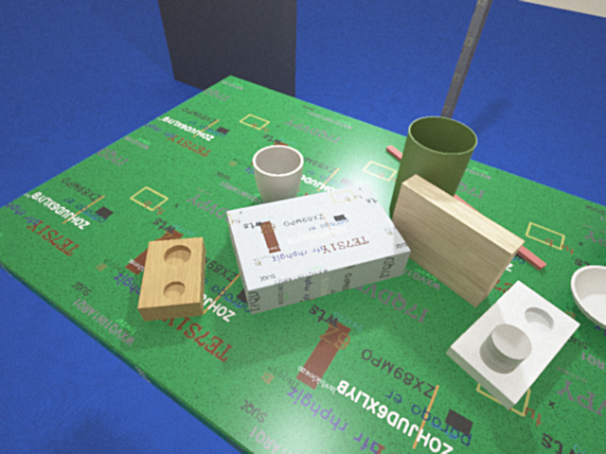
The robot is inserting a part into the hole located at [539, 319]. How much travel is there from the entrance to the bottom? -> 0.01 meters
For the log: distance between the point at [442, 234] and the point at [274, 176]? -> 0.20 meters
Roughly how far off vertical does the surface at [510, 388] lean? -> 90°
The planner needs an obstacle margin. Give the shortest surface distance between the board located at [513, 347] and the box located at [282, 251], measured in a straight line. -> 0.09 meters
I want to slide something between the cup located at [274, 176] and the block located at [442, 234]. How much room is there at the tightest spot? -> 0.13 meters
